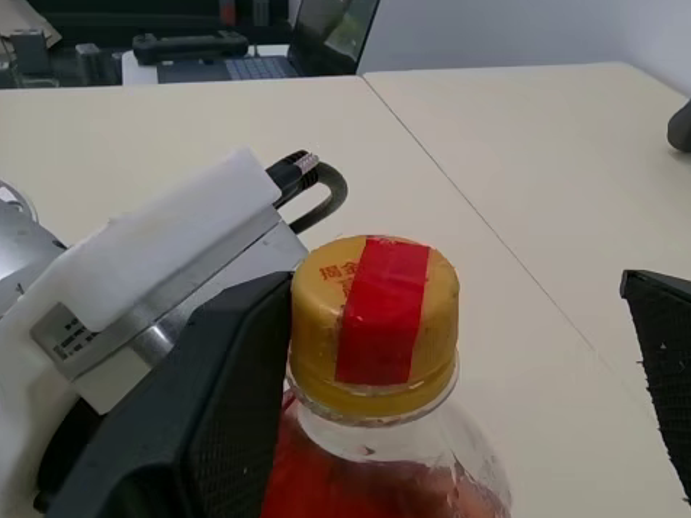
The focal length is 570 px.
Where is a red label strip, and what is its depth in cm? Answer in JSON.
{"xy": [381, 318], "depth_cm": 8.8}
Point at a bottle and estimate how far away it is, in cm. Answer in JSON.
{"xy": [388, 489], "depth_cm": 10.1}
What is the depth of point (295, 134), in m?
0.509
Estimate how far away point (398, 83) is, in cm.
62.9
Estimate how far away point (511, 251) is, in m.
0.397
